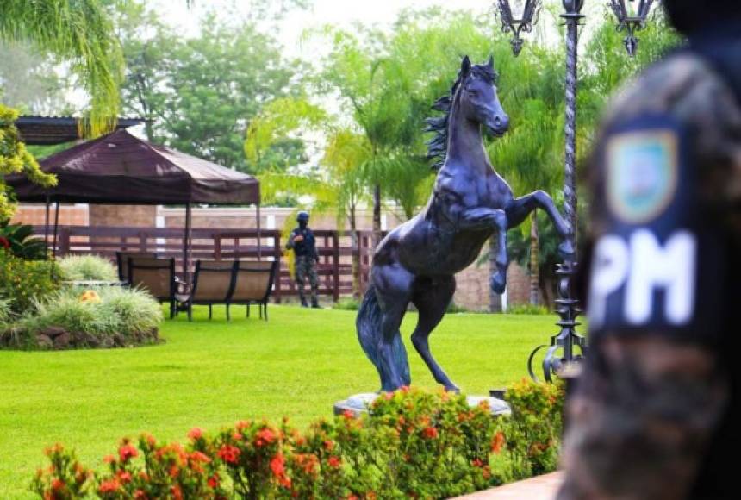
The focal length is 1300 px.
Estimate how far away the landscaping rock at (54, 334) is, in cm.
1564.1
